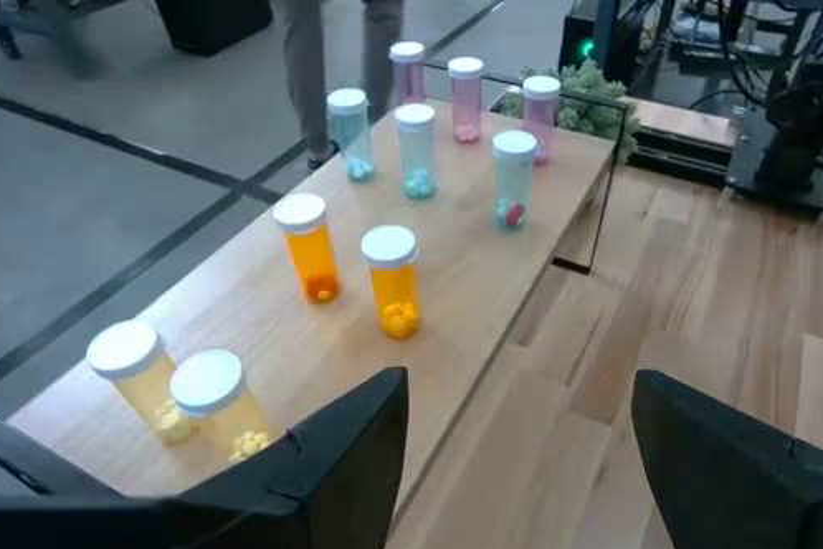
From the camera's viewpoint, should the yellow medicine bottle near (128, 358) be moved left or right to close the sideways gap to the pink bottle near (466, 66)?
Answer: right
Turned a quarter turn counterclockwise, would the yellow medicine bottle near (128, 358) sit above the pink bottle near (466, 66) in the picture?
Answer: no
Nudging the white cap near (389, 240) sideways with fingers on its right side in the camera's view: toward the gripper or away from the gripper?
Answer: away from the gripper
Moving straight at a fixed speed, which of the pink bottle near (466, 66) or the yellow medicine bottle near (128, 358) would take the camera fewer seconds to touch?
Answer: the yellow medicine bottle
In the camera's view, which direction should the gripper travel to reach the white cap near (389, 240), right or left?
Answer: left
